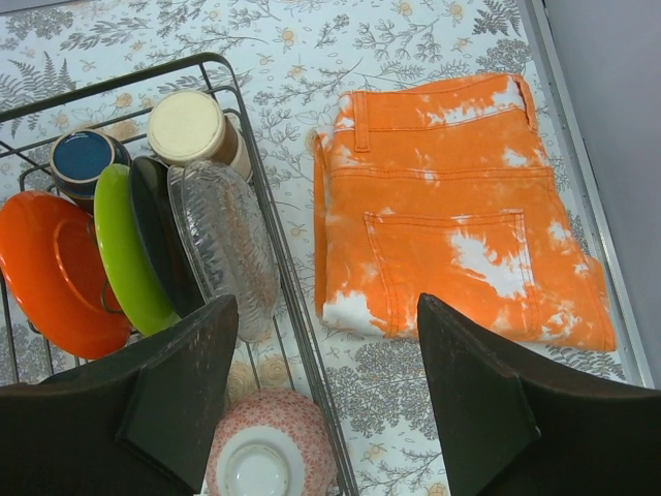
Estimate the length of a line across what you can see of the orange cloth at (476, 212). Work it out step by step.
Real size ≈ 23.6 cm
Edge pixels: (315, 214), (565, 212)
Size in pixels = √((565 − 315)² + (214 − 212)²) = 250 px
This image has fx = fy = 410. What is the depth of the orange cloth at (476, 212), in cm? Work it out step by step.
Depth = focal length × real size / size in pixels = 410 × 23.6 / 250 = 38.7 cm
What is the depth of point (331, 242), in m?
0.36
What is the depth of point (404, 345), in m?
0.39
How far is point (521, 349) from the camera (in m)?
0.09
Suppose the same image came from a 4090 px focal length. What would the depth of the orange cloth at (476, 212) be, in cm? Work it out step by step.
Depth = focal length × real size / size in pixels = 4090 × 23.6 / 250 = 386.1 cm
